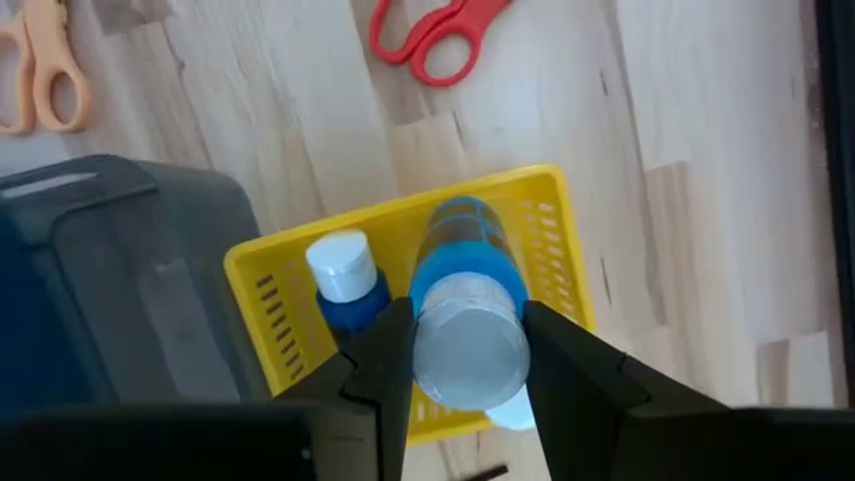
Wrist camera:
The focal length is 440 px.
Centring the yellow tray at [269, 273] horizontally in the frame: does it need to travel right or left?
Right

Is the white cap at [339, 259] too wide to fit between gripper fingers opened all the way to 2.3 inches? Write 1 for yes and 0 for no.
0

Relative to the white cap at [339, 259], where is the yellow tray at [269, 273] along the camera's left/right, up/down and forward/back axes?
1.7 inches left, 0.3 inches down, 1.3 inches forward

